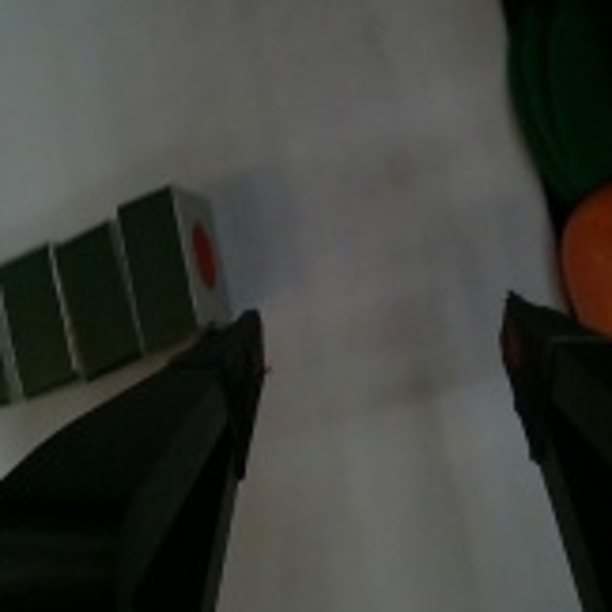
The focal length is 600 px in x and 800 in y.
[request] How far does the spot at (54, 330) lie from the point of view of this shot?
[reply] 0.193 m, roughly.
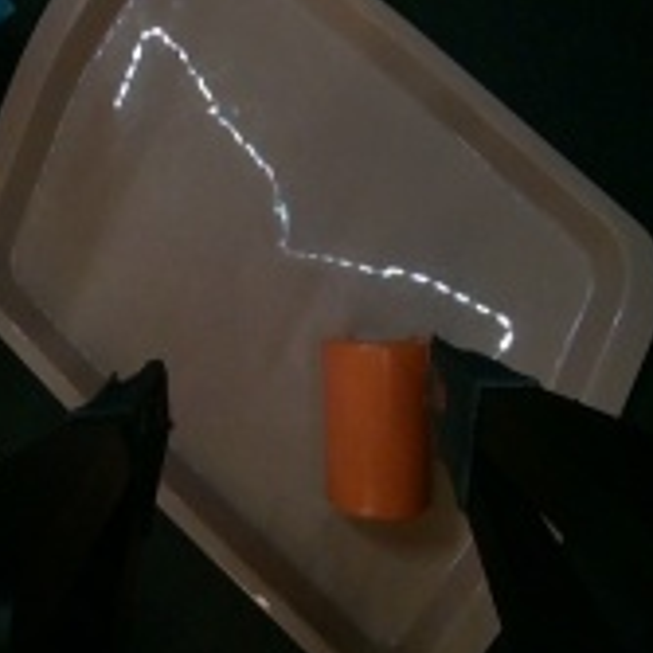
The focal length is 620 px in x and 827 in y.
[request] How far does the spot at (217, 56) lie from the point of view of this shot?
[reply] 0.221 m, roughly.
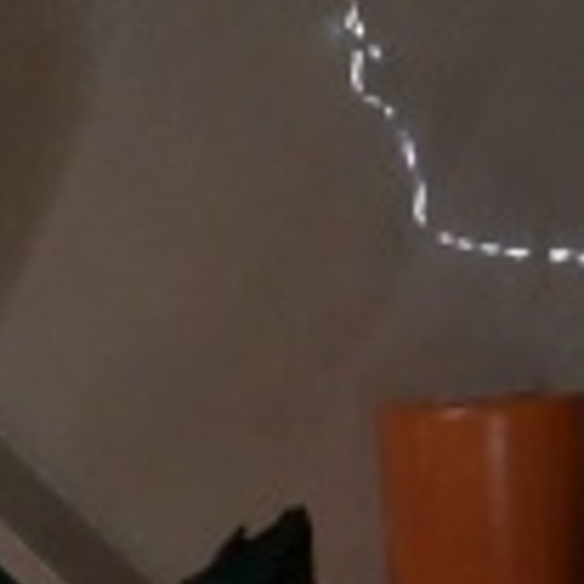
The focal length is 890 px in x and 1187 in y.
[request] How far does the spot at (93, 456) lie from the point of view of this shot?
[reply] 0.189 m, roughly.
